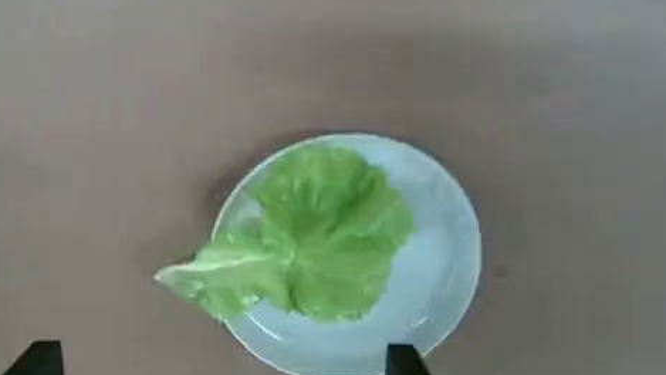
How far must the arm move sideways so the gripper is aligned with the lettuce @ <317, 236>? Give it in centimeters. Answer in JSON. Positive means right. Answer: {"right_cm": 4.4}
